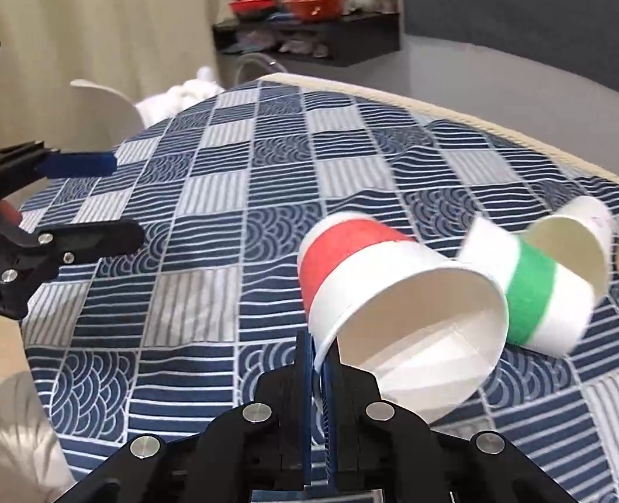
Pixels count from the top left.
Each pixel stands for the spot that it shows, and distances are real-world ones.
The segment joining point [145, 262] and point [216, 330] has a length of 111 mm.
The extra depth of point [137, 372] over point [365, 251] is 92 mm.
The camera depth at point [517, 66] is 781 mm.
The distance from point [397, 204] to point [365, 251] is 211 mm.
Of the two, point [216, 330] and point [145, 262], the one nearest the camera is point [216, 330].
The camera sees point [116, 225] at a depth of 148 mm.
